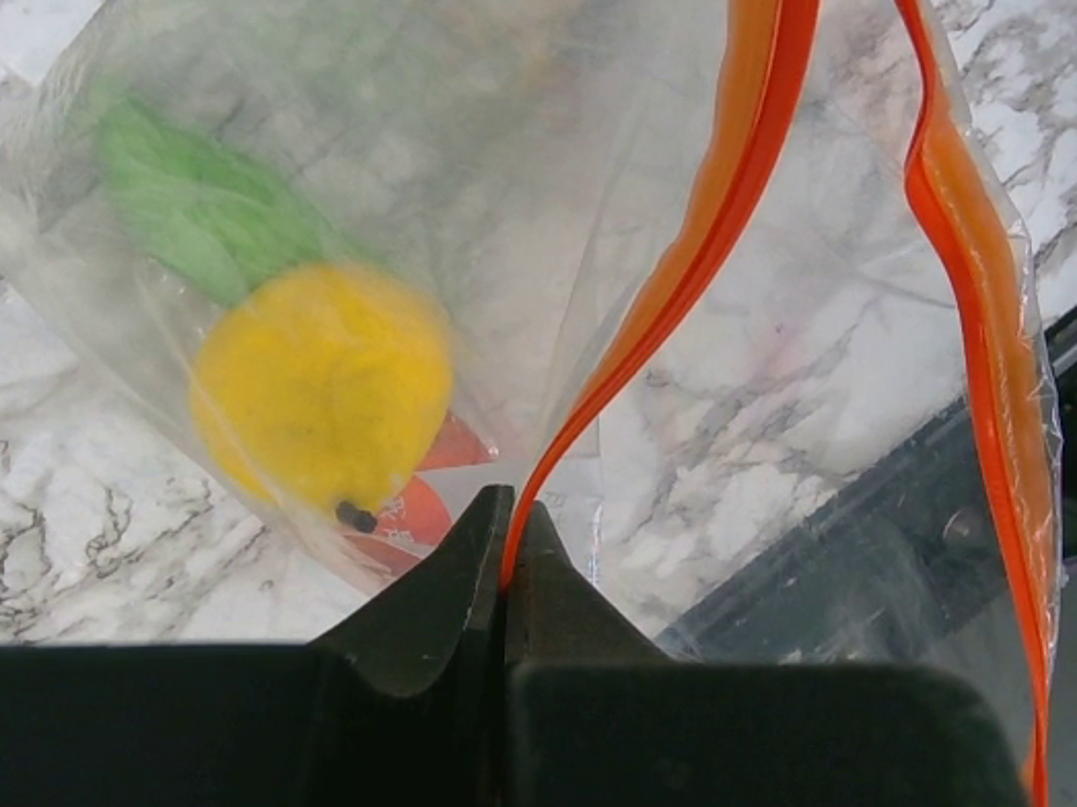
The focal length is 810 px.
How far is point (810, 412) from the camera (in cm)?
40.8
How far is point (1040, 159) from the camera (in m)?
0.420
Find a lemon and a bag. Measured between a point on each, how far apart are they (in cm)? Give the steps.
Lemon: pixel (320, 381), depth ≈ 27.6 cm
Bag: pixel (384, 192), depth ≈ 29.4 cm
Gap in the image plane ≈ 7.2 cm
Depth gap = 29.4 - 27.6 = 1.8 cm
Straight-line distance = √(gap in the image plane² + depth gap²) = √(7.2² + 1.8²) = 7.4 cm
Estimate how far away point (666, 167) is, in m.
0.335
